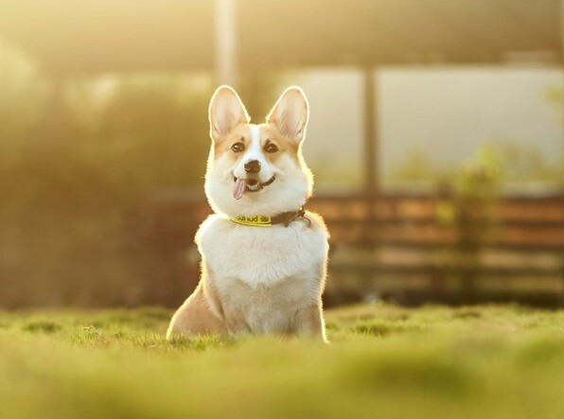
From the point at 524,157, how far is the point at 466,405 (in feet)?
65.4

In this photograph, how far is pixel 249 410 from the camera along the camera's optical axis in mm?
3056

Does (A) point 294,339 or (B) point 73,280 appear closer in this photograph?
(A) point 294,339

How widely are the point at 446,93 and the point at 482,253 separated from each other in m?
51.4

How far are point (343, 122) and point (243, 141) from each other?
51997mm

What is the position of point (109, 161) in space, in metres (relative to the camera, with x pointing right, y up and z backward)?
(-2.26, 0.63, -13.73)

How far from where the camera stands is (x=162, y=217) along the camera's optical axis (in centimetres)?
1316

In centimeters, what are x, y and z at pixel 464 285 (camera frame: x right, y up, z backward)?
(227, -94, -1309)

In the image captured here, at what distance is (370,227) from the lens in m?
14.8

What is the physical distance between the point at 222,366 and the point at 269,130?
5.04 feet

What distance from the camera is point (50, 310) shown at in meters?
9.97

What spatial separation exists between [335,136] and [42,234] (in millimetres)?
35221

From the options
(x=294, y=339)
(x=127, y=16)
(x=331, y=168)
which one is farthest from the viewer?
(x=331, y=168)

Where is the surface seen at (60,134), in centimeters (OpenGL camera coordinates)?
(-281, 95, -1329)

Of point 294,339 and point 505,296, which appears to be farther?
point 505,296

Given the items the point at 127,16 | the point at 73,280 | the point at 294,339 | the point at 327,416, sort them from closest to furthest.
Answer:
the point at 327,416 < the point at 294,339 < the point at 73,280 < the point at 127,16

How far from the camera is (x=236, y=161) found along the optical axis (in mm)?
5054

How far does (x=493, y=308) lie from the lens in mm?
8719

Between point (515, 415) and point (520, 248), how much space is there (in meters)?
11.2

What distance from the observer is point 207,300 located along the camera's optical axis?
5.31 meters

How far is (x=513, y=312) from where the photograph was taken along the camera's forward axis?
8273 mm

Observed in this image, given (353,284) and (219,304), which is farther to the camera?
(353,284)

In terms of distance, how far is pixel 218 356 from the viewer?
14.0 feet
